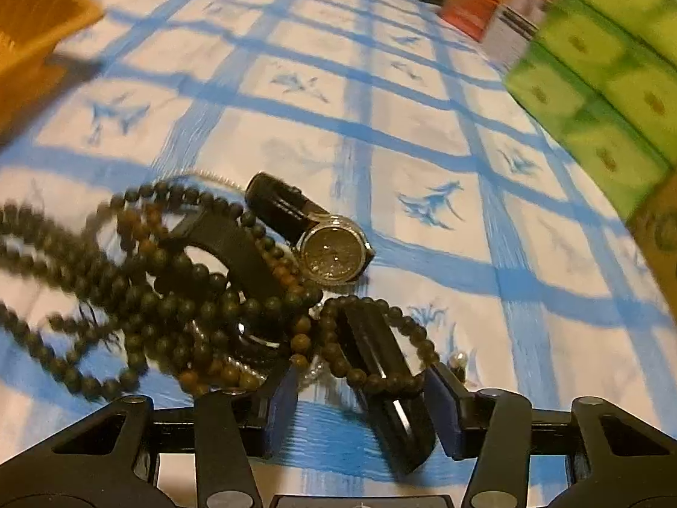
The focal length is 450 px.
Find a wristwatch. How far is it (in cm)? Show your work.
Pixel: (333, 251)
Endpoints: (246, 193), (363, 271)
Apparent size = sqrt((363 - 246)^2 + (271 - 193)^2) = 141 px
Actual size ≈ 7.3 cm
Distance = focal length * actual size / apparent size = 450 * 7.3 / 141 = 23.3 cm
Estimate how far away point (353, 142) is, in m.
0.319
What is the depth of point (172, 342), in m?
0.162
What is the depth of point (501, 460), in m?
0.067
